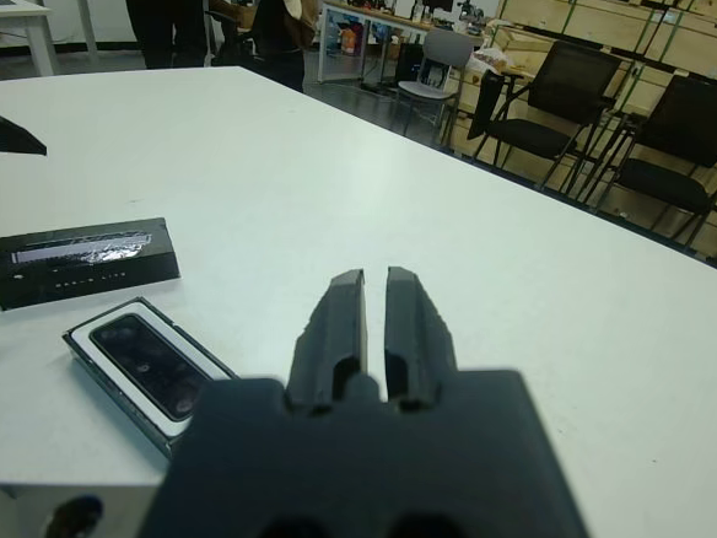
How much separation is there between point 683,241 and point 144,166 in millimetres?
2734

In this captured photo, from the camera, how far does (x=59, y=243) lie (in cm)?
27.7

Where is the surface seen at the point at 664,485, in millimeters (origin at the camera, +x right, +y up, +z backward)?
(198, -139, -215)

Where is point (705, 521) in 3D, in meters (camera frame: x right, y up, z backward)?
(0.214, -0.155, -0.199)

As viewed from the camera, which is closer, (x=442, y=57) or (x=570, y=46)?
(x=570, y=46)

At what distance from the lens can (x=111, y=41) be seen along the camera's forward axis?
3.501m

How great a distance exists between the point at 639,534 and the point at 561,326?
17.1 cm

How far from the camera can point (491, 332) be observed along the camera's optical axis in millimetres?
306

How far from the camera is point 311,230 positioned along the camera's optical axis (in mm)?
390

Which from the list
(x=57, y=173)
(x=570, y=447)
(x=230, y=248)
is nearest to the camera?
(x=570, y=447)

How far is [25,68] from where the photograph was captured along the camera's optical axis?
286.2 cm

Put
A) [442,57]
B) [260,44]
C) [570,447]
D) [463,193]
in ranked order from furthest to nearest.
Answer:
[442,57]
[260,44]
[463,193]
[570,447]

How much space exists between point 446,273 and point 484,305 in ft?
0.169

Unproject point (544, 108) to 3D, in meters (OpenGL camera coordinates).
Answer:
(1.170, 1.006, -2.308)

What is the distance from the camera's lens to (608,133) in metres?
2.211

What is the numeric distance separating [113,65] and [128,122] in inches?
136.40

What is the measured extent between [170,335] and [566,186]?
8.821 feet

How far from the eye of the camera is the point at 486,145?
2.630 m

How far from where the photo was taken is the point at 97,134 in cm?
49.0

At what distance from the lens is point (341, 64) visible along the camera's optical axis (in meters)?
4.095

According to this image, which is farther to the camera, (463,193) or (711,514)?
(463,193)

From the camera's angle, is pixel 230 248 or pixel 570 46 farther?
pixel 570 46

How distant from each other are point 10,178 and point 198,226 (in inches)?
8.09
